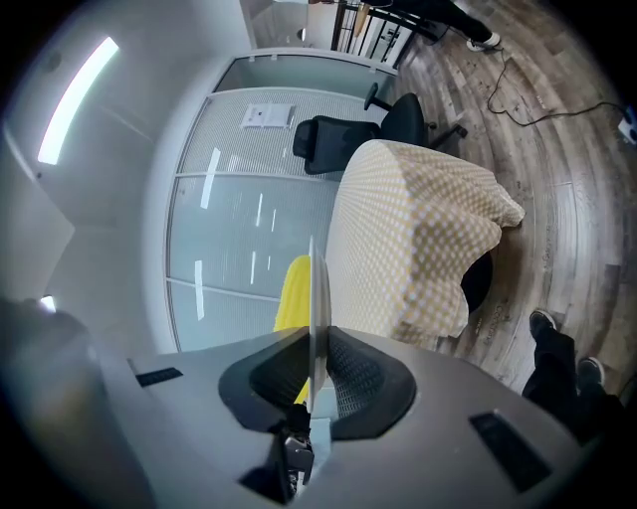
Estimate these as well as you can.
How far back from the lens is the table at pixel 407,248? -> ~20.5 centimetres.
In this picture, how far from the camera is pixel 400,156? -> ~26.0 centimetres.
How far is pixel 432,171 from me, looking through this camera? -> ~23.6 centimetres.
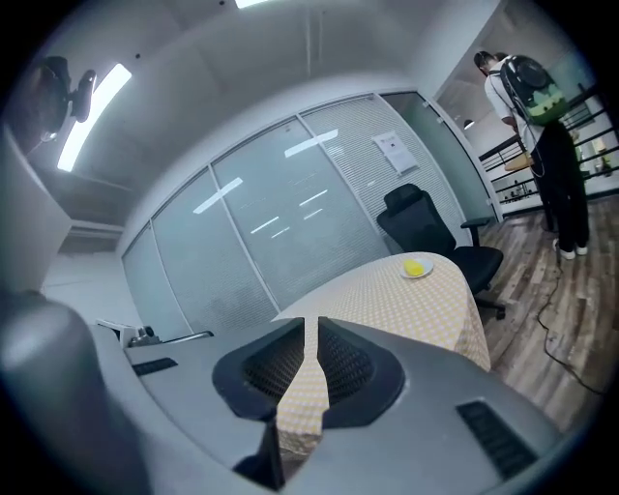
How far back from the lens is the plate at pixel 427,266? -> ~43.7 centimetres.
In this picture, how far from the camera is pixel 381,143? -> ~117.6 centimetres.
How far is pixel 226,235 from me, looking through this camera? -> ~120.0 centimetres.
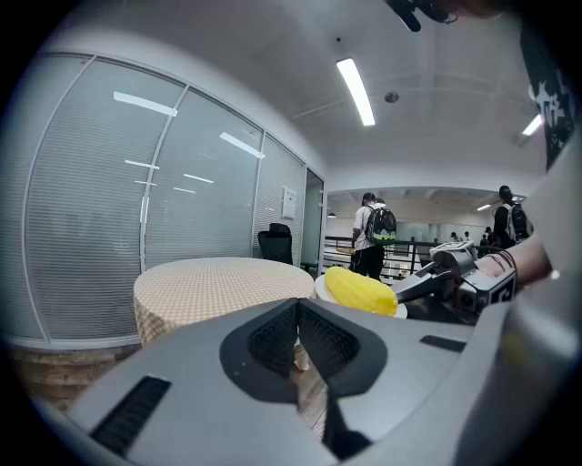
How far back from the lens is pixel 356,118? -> ~201.5 centimetres.
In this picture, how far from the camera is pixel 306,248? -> ~278.3 centimetres.
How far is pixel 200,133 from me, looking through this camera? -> ~92.0 centimetres.
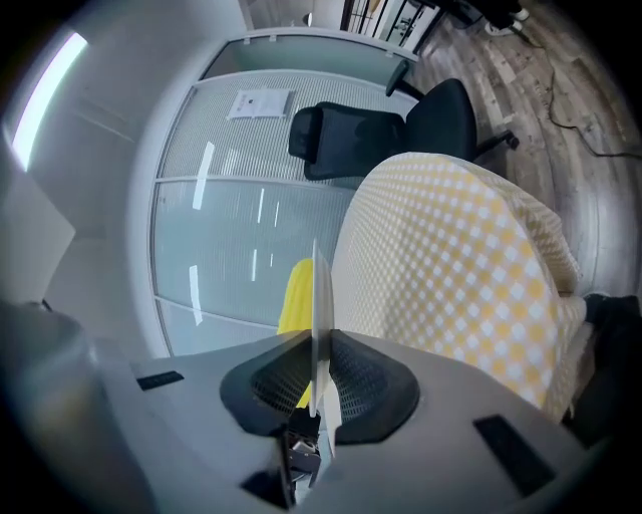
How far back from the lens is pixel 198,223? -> ~92.7 centimetres.
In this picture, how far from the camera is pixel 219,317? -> ~103.5 centimetres.
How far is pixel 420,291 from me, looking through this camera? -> ~17.0 centimetres.
